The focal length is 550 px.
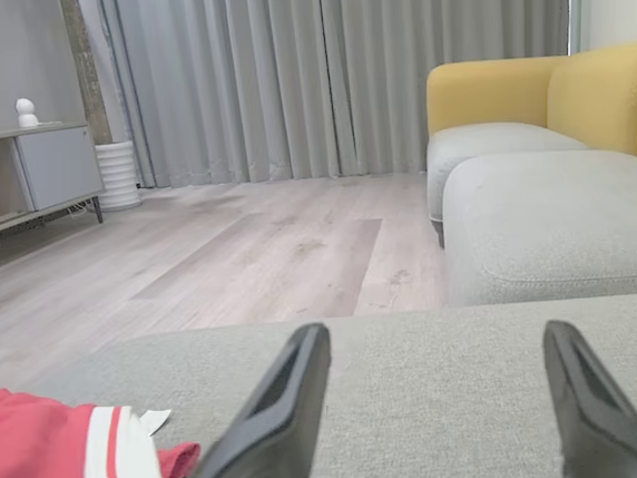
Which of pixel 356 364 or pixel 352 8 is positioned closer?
pixel 356 364

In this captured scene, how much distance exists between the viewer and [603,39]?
272.3 cm

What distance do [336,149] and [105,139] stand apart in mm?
1369

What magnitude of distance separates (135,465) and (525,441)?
7.58 inches

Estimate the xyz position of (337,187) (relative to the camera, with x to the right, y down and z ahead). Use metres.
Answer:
(0.126, -0.305, 3.376)

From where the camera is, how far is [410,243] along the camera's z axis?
81.19 inches

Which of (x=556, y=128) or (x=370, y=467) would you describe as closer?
(x=370, y=467)

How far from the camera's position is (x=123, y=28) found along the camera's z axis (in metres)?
3.89

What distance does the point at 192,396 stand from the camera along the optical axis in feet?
1.31

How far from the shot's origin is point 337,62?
369.4cm

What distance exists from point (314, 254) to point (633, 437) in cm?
199.8

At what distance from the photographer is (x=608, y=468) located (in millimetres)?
68

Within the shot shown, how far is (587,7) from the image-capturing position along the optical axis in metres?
2.95

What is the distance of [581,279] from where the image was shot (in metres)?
0.63

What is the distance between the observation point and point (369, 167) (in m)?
3.81

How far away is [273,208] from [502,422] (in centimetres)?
269.5

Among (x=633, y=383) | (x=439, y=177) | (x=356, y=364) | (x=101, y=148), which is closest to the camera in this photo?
(x=633, y=383)

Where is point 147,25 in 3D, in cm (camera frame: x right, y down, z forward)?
(-104.7, -134.0, 385.1)

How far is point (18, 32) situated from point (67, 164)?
2.698 feet

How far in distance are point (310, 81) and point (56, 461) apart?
12.097ft

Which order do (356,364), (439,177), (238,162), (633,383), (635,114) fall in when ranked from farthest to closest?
(238,162) > (439,177) > (635,114) > (356,364) > (633,383)

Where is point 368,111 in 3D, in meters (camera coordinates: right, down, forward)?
(0.339, -0.841, 3.735)
